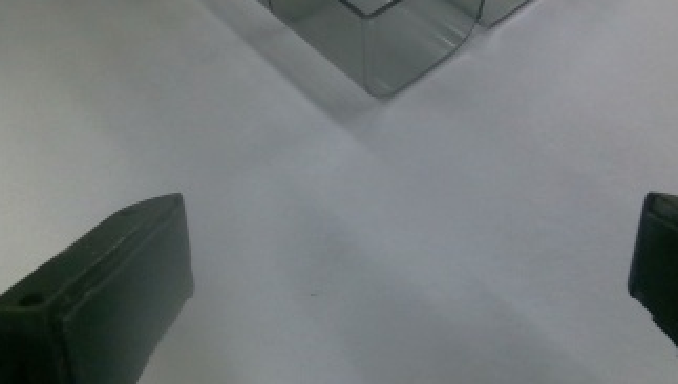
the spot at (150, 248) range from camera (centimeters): 8
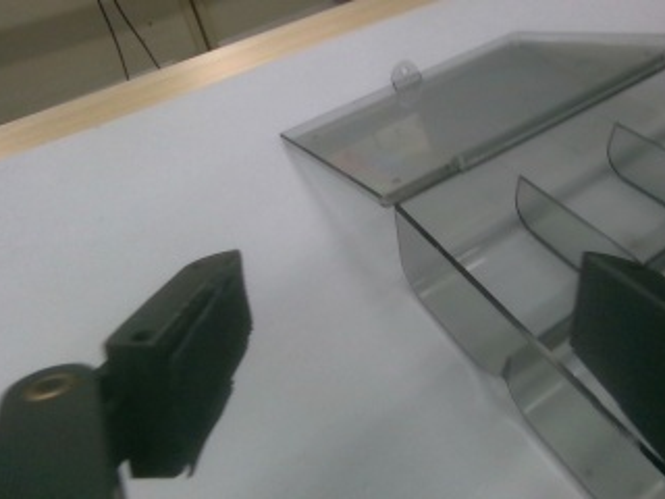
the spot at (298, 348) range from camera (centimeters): 18
